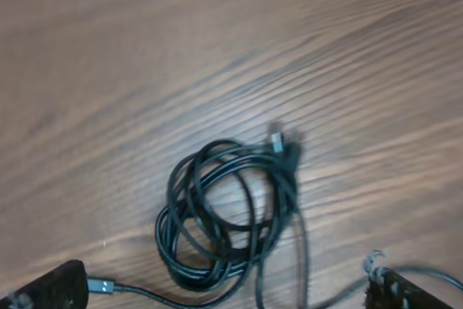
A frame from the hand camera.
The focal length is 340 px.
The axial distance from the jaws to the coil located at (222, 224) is 0.157 m.
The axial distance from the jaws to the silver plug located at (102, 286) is 0.129 m.
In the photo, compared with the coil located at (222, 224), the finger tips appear lower.
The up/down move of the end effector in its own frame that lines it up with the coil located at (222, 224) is 0.097 m down.
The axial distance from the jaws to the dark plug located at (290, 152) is 0.198 m.
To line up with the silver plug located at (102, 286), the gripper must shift left.
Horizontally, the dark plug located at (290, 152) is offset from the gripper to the right.
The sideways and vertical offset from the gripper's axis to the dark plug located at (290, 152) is 0.051 m right and 0.052 m down.
